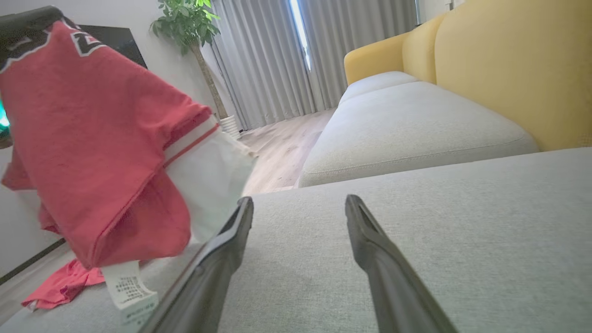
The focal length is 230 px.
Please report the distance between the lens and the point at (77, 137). 16.6 centimetres.
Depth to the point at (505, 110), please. 60.2 centimetres.
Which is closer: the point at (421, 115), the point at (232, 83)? The point at (421, 115).
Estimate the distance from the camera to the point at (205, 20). 281.7 centimetres.
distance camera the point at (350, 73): 253.8 centimetres.
